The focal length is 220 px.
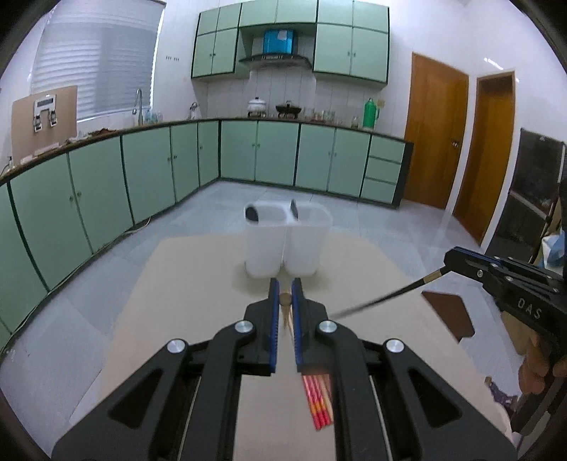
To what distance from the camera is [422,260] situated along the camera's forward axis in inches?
54.30

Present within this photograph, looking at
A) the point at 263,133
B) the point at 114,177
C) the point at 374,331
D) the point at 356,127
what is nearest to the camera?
the point at 374,331

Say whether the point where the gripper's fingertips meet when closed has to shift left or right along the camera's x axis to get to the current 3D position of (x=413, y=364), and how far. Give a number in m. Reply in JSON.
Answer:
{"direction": "right", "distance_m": 0.044}

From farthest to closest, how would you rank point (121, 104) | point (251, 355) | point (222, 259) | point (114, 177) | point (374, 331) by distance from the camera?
point (121, 104), point (114, 177), point (222, 259), point (374, 331), point (251, 355)

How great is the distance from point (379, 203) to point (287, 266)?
2102 millimetres

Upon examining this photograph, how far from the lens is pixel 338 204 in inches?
84.57

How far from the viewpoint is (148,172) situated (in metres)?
1.377

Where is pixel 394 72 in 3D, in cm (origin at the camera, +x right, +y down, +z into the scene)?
(132.1, -193.7, 184.4)

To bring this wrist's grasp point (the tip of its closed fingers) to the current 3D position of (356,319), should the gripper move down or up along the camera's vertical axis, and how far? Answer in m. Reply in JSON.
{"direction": "down", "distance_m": 0.109}

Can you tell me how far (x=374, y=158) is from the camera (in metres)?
1.980

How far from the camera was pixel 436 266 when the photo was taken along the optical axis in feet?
4.313

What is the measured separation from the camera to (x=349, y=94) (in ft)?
7.058

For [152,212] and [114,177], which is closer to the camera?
[114,177]

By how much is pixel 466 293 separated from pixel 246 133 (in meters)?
2.514

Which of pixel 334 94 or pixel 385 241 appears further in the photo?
pixel 334 94

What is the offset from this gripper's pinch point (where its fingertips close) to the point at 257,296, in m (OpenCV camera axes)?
(-0.047, 0.075, 0.229)

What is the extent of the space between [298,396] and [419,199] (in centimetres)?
301.7

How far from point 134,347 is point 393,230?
1.925 m

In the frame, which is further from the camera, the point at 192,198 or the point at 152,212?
the point at 192,198

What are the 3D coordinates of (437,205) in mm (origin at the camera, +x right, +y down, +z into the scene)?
(2129, -379, 2489)

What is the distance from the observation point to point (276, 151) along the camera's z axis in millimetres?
2220

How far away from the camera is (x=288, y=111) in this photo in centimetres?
216.4

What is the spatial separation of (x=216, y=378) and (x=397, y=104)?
2907 mm

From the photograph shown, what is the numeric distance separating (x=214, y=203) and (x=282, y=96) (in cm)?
161.8

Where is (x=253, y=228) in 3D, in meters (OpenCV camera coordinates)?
(-0.048, -0.006, 0.335)

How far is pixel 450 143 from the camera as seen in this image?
2.046 metres

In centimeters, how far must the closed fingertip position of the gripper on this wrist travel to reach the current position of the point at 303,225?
22.5
